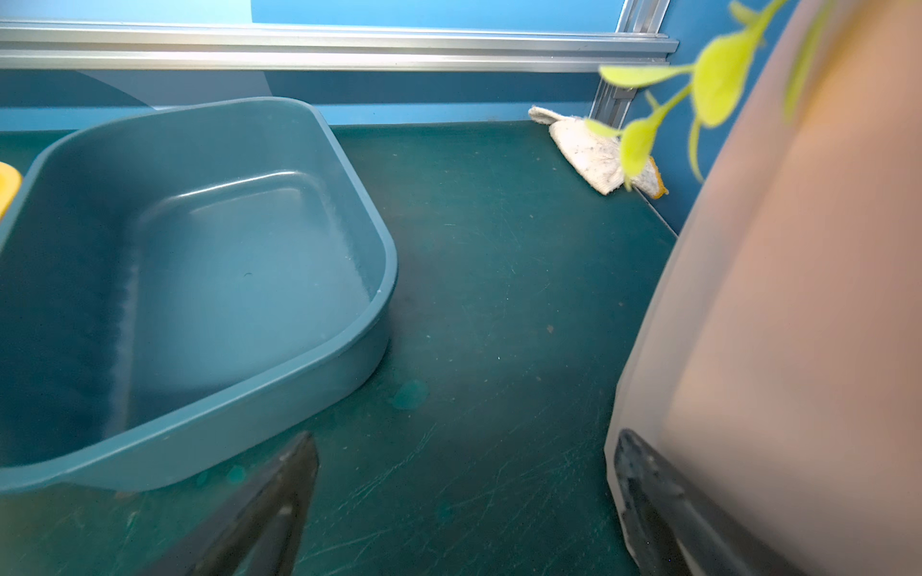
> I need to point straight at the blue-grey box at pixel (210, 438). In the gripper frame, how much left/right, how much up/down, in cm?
10.9 cm to the left and 2.9 cm down
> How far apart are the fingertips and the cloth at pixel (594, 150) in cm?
~33.5 cm
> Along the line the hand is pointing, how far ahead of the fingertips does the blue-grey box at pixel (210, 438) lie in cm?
~2.9 cm
